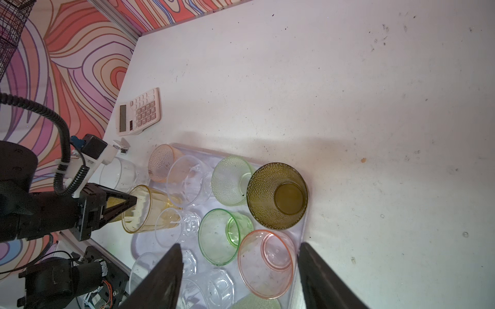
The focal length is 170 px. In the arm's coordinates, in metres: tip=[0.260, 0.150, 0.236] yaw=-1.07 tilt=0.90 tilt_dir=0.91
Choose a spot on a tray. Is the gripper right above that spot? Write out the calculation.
Tray: at (143, 243)
Where the gripper would land: (295, 228)
Gap right in the picture: about -0.363 m
Gap up in the picture: about -0.038 m
Picture right, in the arm's axes = (cos(yaw), sin(yaw)) = (cos(-1.07), sin(-1.07)) = (0.480, -0.877)
Picture up, in the arm's axes = (-sin(yaw), cos(yaw)) = (0.877, 0.480)
Move = gap right * picture right + gap up * picture up = -0.363 * (0.480, -0.877) + (-0.038) * (0.877, 0.480) = (-0.208, 0.300) m
Target = tip + move = (0.260, 0.150) + (-0.208, 0.300) = (0.052, 0.450) m
Length of the move = sqrt((-0.208)^2 + 0.300^2) = 0.365 m
Lined up (within 0.02 m)? 0.365 >= 0.02, so no
